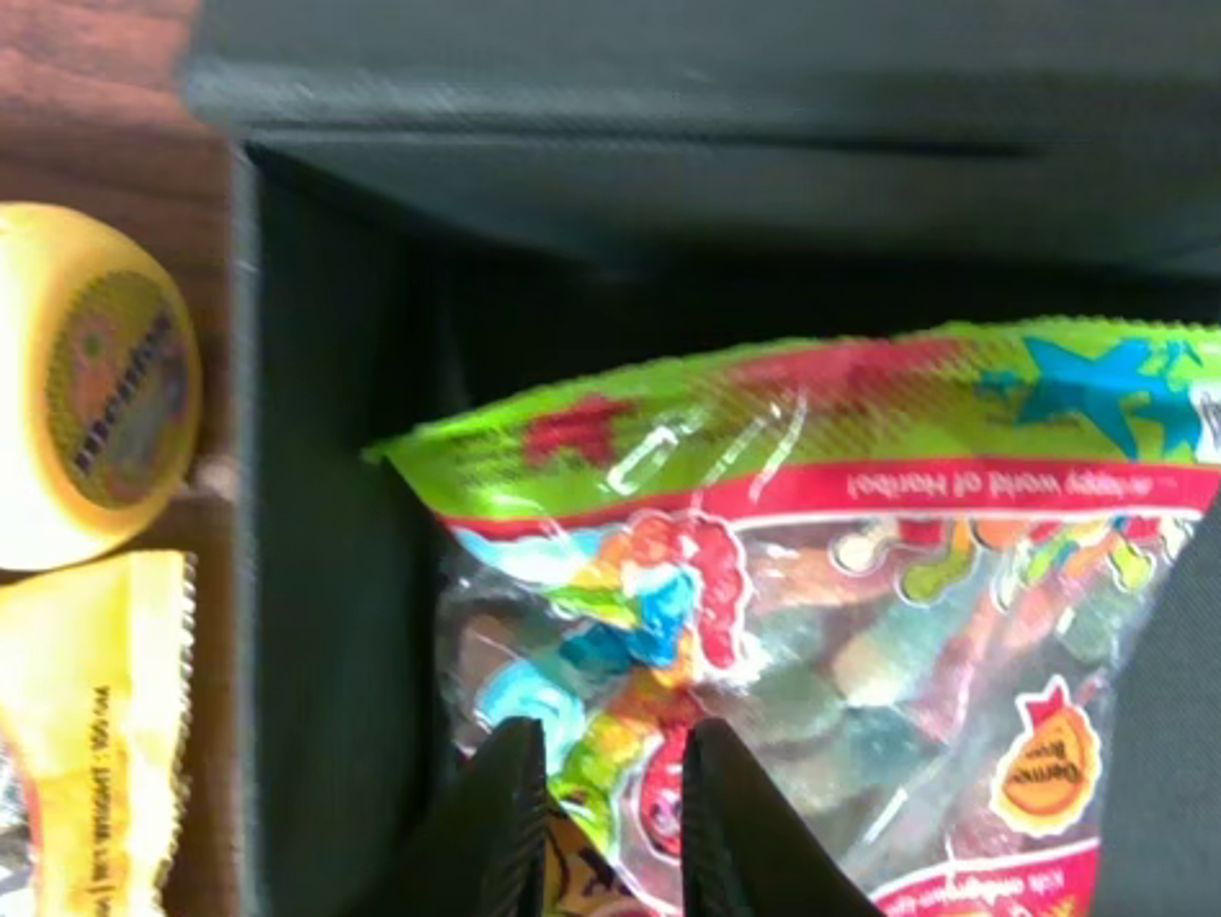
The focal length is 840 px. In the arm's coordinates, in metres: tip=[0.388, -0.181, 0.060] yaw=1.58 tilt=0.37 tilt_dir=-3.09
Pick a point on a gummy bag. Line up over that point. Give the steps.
Gummy bag: pixel (908, 567)
Going straight down, the gripper lands at: (604, 654)
Error right in the picture ≈ 0.047 m
Error up in the picture ≈ 0.015 m
Picture right, in the arm's axes = (cos(yaw), sin(yaw)) = (cos(1.58), sin(1.58)) = (-0.009, 1.000)
Picture up, in the arm's axes = (-sin(yaw), cos(yaw)) = (-1.000, -0.009)
Move = error right × picture right + error up × picture up = 0.047 × (-0.009, 1.000) + 0.015 × (-1.000, -0.009) = (-0.015, 0.047) m
Target = tip + move = (0.388, -0.181) + (-0.015, 0.047) = (0.373, -0.134) m
Distance to move = √((-0.015)² + 0.047²) = 0.049 m
Lined up already (within 0.02 m)? 0.049 ≥ 0.02, so no
